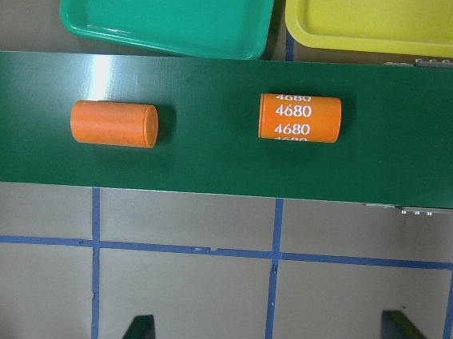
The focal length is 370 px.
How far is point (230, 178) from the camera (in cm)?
41.4
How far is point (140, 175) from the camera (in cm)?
42.0
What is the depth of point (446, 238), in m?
0.483
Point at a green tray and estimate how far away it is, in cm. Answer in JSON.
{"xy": [404, 151], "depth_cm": 40.2}
